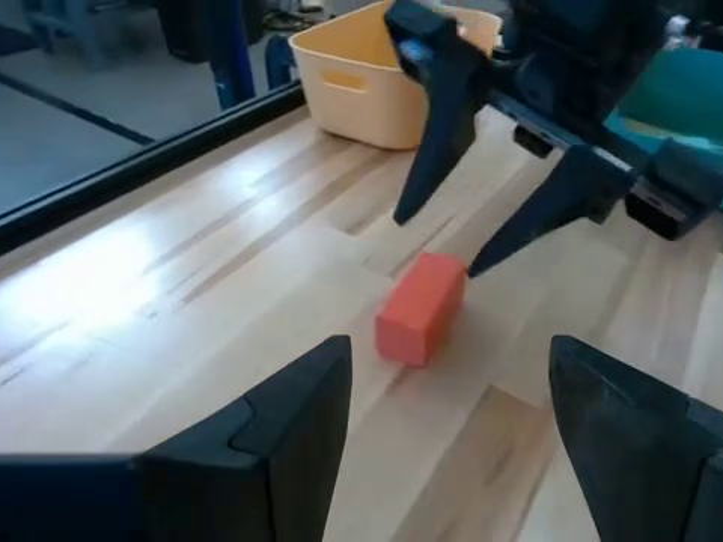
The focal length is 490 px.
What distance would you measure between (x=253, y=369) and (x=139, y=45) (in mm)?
3753

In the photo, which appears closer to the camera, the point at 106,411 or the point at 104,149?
the point at 106,411

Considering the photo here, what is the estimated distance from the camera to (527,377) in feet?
0.831

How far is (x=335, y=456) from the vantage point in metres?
0.092

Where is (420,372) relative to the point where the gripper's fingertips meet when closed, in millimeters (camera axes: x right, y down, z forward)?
(11, 35, 152)

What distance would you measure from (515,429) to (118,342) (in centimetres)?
22.2

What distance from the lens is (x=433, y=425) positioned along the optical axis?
236 mm

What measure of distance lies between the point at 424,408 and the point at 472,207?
18.6 cm

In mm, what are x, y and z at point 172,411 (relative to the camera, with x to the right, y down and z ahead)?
(-93, 70, 251)

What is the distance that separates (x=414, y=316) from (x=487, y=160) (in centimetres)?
23.6

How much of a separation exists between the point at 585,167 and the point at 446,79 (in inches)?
3.04

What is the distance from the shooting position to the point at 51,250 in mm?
355

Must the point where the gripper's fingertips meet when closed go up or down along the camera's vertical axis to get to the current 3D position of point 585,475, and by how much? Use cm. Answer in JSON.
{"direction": "down", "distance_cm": 1.8}

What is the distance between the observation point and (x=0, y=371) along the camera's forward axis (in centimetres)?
27.7

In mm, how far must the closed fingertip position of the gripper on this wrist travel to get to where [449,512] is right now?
128

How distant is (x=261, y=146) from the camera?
0.461m

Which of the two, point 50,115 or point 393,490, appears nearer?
point 393,490

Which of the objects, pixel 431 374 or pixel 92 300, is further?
pixel 92 300

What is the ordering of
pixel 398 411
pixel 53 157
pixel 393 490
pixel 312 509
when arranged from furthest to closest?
pixel 53 157, pixel 398 411, pixel 393 490, pixel 312 509

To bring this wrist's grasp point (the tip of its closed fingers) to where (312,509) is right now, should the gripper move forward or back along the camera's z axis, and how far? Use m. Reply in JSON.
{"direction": "back", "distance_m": 0.029}

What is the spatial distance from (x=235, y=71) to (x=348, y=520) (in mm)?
1875

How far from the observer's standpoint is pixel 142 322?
0.979 ft

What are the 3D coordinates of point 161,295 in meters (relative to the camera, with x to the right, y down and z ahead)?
(-0.123, 0.016, 0.316)

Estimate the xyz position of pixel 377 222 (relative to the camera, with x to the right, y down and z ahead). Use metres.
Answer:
(0.013, -0.036, 0.366)

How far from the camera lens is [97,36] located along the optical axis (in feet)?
10.297

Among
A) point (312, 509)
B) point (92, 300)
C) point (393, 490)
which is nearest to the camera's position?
point (312, 509)

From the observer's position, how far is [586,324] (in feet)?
0.914
